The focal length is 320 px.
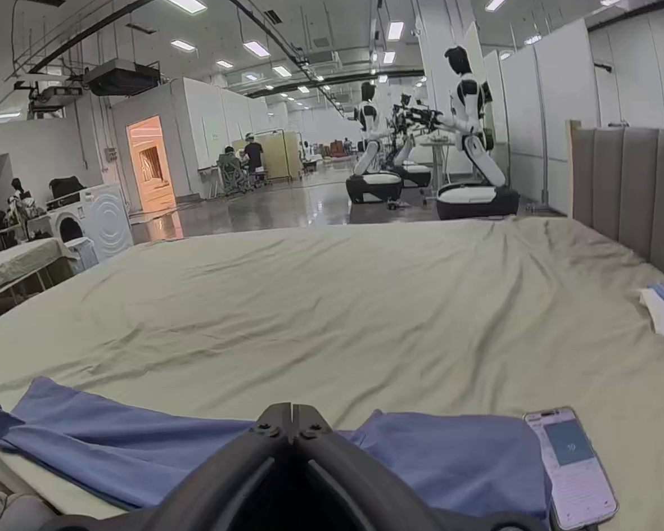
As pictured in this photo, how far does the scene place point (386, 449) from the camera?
27.7 cm

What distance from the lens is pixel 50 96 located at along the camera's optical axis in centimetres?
452.5

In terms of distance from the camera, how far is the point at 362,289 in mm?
655

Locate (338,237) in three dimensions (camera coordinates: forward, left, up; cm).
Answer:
(105.2, -2.1, 9.0)

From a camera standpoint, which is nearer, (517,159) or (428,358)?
(428,358)

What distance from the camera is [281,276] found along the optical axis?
0.77 m

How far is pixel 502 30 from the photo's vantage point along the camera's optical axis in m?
7.20

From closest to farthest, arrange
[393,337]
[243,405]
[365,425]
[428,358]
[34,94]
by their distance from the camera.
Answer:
1. [365,425]
2. [243,405]
3. [428,358]
4. [393,337]
5. [34,94]

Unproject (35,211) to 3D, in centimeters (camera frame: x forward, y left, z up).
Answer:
(222.2, 292.8, 58.0)

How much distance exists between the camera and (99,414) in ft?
1.04

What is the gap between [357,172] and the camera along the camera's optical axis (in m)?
4.12

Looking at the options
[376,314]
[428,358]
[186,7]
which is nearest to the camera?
[428,358]

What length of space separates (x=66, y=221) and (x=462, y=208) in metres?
3.53

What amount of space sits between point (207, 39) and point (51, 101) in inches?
181.81

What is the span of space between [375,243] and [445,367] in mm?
590

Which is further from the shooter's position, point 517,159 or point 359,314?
point 517,159

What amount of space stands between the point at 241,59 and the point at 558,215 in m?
8.40

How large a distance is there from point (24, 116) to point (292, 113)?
6842 millimetres

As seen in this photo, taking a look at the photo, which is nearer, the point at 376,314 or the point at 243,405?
the point at 243,405

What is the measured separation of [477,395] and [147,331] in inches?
22.50

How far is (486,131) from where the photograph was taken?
2.45 metres

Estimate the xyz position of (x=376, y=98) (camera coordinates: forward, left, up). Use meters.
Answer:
(3.774, -0.621, 2.139)

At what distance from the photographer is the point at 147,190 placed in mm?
7264
